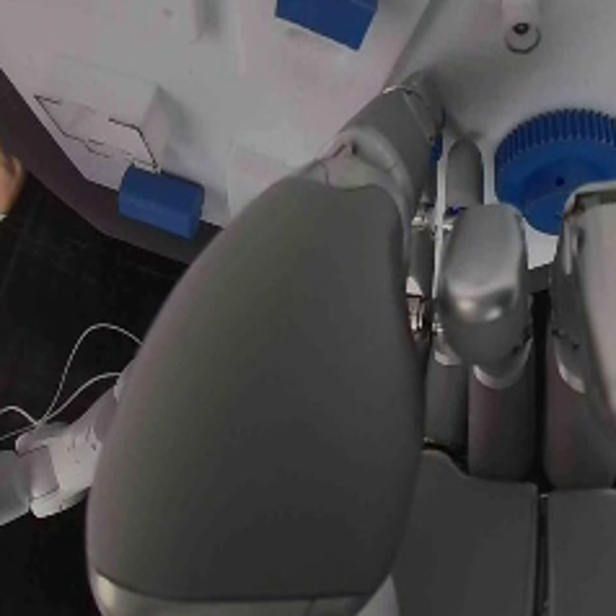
1. What is the depth value of point column 518, row 112? Give it in centimetres.
Relative to the camera, point column 518, row 112 sits at a depth of 9.6 centimeters.
2. Give me the direct distance from point column 216, row 200 to the blue gear @ column 557, row 164. Give it in centimetres.
Straight-line distance, point column 216, row 200 to the blue gear @ column 557, row 164: 22.6 centimeters.
3. Estimate how far from the lens the blue gear @ column 557, row 164 is. Give it in centimetres.
The distance from the camera to the blue gear @ column 557, row 164 is 9.5 centimeters.
4. Tell me how far into the scene point column 117, row 19 sits, measured from the camera. Give it in centimetres.
The distance from the camera to point column 117, row 19 is 9.6 centimeters.
5. How far apart, point to point, are point column 319, row 133 and point column 244, row 166? Give it in centimetres.
The segment joining point column 319, row 133 and point column 244, row 166 has a length of 5.0 centimeters.
